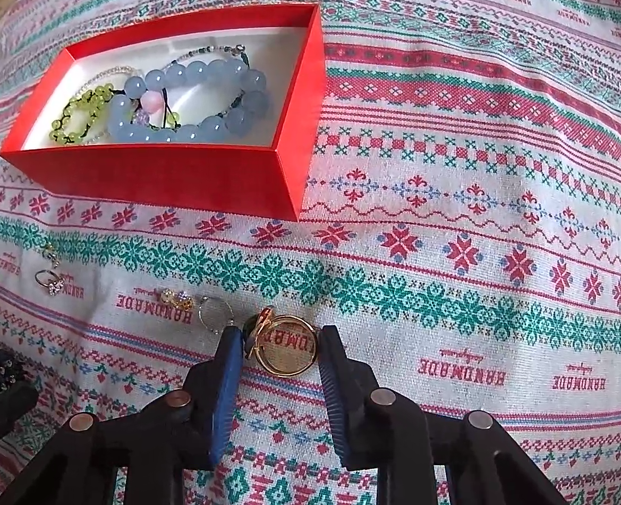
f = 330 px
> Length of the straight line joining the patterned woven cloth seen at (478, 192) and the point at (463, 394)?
About 9.5 centimetres
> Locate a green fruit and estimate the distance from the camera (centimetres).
Not found
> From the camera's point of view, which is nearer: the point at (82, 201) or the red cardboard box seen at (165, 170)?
The red cardboard box seen at (165, 170)
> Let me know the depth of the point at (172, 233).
About 15.2 centimetres
